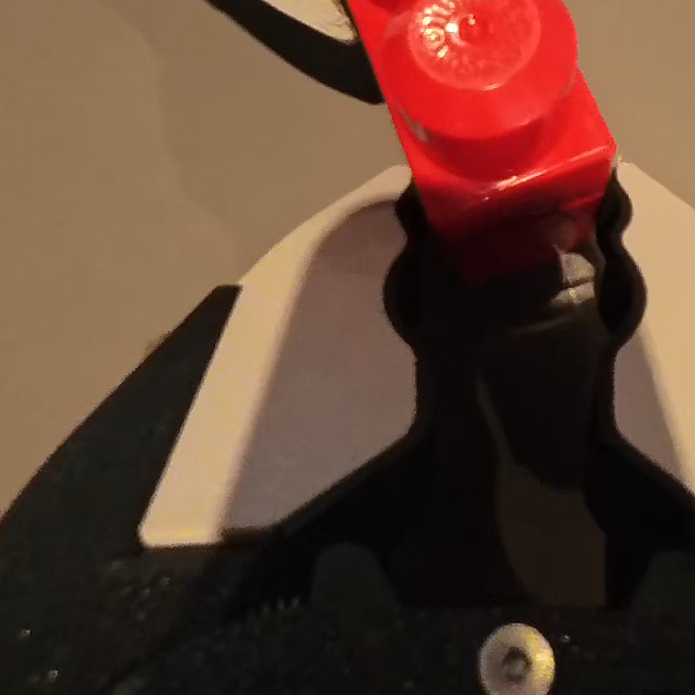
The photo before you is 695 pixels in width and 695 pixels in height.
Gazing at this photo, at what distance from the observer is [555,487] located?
0.143 metres

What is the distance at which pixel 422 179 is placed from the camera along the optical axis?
0.096 meters

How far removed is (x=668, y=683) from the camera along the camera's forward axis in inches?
2.01

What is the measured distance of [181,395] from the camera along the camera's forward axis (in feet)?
0.281

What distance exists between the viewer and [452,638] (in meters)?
0.057

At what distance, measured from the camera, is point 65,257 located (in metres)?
0.182

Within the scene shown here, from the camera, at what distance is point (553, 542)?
0.142 metres

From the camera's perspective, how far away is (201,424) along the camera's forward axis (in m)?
0.082

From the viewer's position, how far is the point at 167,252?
17.5cm
